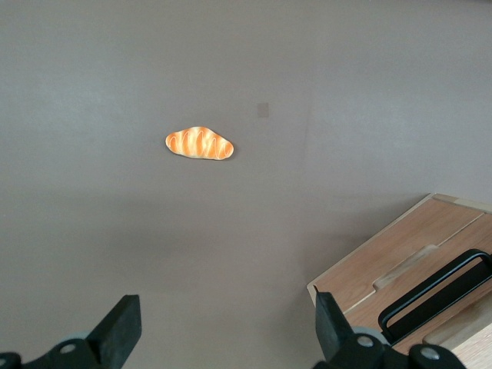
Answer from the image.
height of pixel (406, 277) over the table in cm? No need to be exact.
roughly 19 centimeters

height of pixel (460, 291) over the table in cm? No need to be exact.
roughly 26 centimeters

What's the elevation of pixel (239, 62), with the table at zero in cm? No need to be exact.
roughly 0 centimeters

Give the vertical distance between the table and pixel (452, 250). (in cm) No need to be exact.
roughly 19 centimeters

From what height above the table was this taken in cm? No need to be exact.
roughly 63 centimeters

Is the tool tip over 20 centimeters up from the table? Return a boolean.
true

